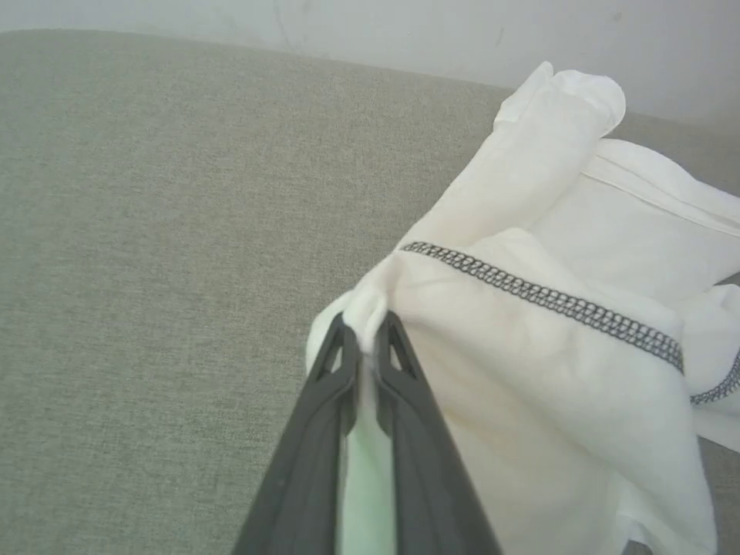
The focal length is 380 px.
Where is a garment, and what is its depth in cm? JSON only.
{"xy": [548, 278], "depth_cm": 11.8}
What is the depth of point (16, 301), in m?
0.17
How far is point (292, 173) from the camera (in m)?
0.24
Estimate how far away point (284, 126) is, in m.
0.27
